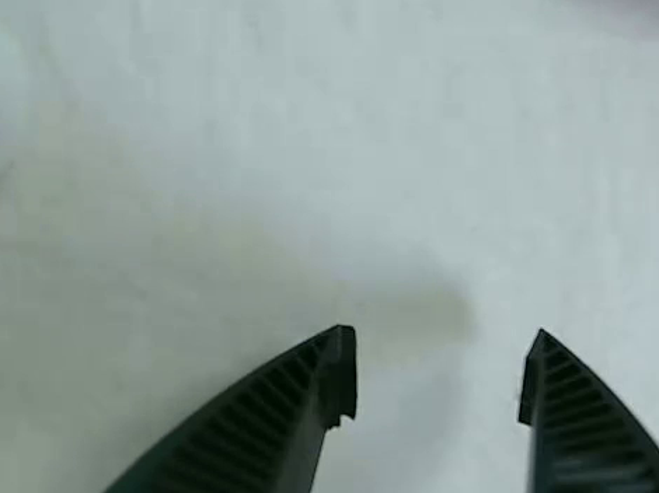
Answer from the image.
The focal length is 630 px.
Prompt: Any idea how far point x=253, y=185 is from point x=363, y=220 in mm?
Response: 25

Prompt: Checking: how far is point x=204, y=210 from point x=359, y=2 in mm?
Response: 58

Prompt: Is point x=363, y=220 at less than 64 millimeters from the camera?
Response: no

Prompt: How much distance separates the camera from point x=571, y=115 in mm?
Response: 144

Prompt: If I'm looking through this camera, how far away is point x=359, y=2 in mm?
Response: 143

